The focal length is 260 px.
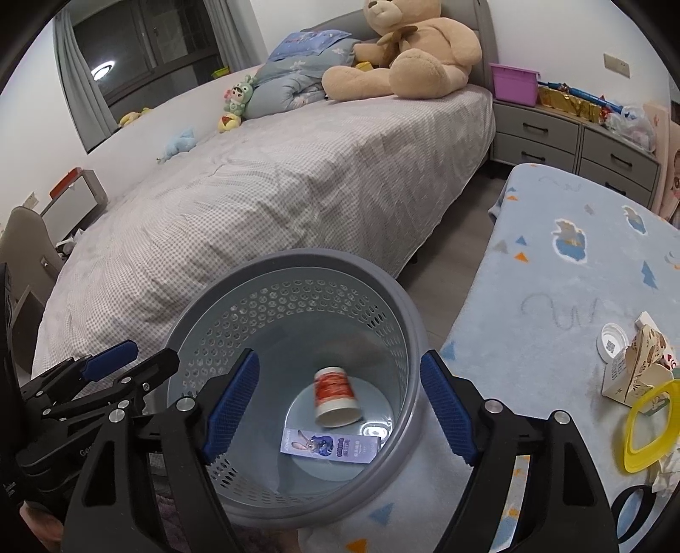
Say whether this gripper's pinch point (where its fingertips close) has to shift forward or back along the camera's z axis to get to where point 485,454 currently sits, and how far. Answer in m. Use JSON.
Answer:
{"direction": "back", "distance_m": 0.076}

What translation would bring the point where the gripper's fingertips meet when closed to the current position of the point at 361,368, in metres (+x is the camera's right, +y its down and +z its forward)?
(0.030, 0.090, 0.251)

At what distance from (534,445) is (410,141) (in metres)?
0.638

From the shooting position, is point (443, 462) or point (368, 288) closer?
point (443, 462)

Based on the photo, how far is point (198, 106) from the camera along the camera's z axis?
1.249 meters

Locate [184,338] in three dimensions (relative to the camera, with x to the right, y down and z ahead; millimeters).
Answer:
(-176, 61, 252)

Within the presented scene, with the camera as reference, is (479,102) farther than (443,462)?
Yes

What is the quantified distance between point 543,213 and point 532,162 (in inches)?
41.44

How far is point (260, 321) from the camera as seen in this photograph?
0.329 meters

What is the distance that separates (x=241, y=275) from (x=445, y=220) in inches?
36.47

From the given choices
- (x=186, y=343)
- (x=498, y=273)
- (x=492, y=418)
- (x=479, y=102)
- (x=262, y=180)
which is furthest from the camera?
(x=479, y=102)

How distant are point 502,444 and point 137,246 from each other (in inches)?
19.19

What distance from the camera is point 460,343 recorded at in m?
0.193

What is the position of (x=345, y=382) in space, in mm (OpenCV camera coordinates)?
(8, 150, 382)

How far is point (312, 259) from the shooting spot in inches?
10.66

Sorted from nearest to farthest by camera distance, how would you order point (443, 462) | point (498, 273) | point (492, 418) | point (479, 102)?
point (492, 418)
point (443, 462)
point (498, 273)
point (479, 102)

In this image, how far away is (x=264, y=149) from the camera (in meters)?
0.501

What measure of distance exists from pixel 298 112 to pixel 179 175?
23.42 inches

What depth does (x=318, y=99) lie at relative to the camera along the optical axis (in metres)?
1.133

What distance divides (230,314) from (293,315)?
8.3cm

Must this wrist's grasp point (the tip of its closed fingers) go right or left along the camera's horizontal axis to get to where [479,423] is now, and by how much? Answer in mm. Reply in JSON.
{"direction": "right", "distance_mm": 44}

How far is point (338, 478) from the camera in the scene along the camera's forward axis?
305 mm

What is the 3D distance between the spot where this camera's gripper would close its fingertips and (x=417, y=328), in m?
0.075

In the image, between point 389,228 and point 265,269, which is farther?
point 389,228

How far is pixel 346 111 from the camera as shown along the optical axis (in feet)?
2.188

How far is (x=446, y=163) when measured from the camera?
0.689 meters

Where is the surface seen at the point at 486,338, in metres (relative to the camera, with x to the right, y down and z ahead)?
(0.121, 0.045, 0.189)
